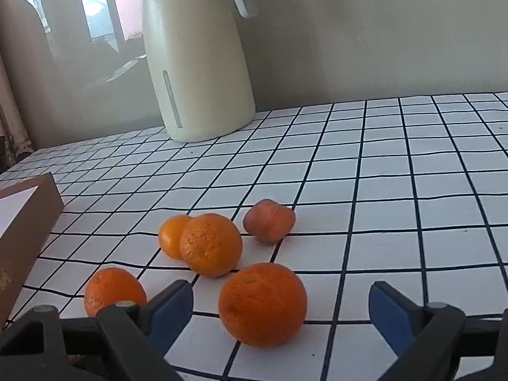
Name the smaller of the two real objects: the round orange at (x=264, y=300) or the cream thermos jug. round orange
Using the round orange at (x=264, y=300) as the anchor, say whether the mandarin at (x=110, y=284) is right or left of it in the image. left
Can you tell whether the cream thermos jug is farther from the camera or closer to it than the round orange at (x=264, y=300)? farther
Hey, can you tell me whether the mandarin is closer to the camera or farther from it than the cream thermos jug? closer
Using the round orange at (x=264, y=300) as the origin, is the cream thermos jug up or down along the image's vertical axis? up
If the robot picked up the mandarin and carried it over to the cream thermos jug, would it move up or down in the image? up
